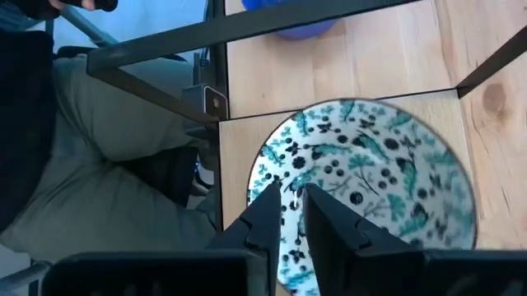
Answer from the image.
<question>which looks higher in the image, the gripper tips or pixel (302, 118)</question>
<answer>Pixel (302, 118)</answer>
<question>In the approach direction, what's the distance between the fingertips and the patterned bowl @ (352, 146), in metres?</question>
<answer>Approximately 0.058 metres</answer>
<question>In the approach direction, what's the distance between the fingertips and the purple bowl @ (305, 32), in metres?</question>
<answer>Approximately 0.185 metres</answer>
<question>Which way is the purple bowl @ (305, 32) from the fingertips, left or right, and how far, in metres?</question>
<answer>0.025 metres right</answer>
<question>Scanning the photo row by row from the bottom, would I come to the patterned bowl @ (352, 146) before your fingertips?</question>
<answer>No</answer>
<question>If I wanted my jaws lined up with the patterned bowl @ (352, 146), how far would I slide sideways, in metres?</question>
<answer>0.041 metres right</answer>
